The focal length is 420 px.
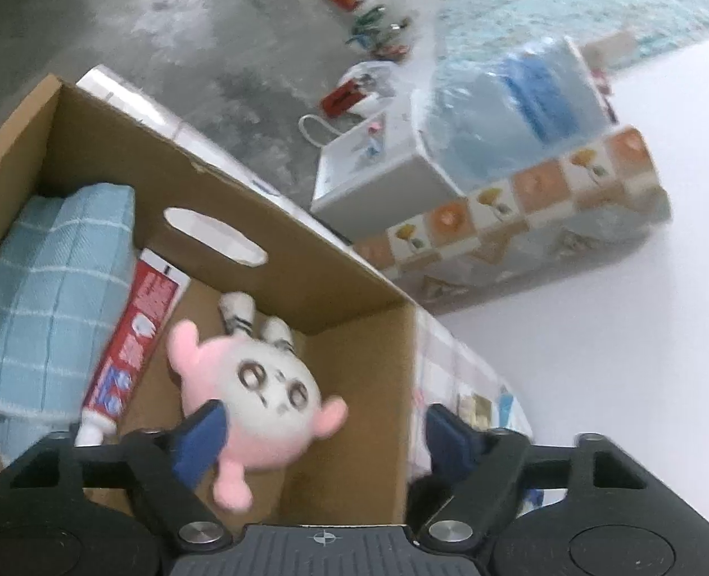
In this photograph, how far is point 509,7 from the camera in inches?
51.80

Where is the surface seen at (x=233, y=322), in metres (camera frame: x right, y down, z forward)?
(-0.091, 0.026, 0.308)

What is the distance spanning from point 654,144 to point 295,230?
91.6cm

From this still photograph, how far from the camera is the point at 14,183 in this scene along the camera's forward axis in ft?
0.521

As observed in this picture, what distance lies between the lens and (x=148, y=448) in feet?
0.272

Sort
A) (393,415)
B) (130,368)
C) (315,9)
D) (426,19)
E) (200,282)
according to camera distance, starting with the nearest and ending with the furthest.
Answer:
(130,368), (393,415), (200,282), (315,9), (426,19)

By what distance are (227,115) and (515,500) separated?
3.548ft

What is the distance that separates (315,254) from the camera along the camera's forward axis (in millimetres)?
273

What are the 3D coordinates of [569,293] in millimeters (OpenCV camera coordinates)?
(427, 7, 758)

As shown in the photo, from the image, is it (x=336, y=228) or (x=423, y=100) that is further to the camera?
(x=336, y=228)

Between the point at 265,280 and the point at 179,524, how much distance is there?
0.253 meters

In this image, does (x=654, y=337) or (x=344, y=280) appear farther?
(x=654, y=337)

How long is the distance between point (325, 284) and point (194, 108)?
81.9 centimetres

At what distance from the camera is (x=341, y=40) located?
1.602m

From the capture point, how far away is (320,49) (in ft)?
4.711

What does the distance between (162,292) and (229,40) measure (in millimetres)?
1120

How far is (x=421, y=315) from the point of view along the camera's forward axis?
1.695ft

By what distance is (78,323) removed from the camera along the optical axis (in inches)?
7.56

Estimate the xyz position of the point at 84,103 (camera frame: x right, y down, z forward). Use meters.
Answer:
(-0.134, -0.096, 0.165)

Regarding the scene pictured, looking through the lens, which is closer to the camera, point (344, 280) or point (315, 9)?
point (344, 280)

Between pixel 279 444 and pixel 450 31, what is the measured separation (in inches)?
70.62

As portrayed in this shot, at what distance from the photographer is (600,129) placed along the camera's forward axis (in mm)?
720

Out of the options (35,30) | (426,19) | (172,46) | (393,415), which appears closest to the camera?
(393,415)
